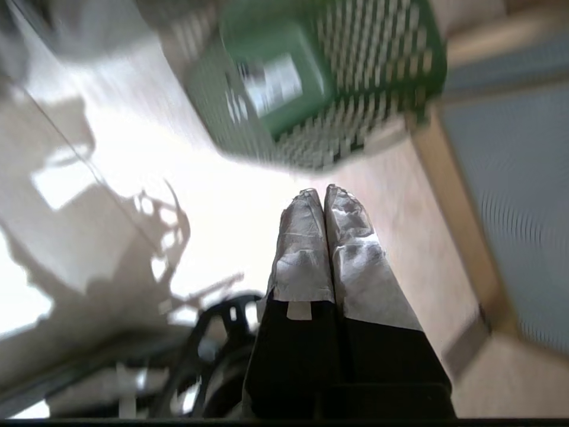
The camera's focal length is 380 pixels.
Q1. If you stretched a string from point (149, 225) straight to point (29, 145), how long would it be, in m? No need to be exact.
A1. 0.25 m

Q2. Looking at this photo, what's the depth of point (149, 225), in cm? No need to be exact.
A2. 78 cm

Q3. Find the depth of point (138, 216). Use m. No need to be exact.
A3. 0.77 m

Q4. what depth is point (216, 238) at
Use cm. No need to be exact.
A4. 85 cm

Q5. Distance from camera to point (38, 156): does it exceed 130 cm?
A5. No

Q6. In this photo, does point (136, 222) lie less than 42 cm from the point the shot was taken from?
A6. No

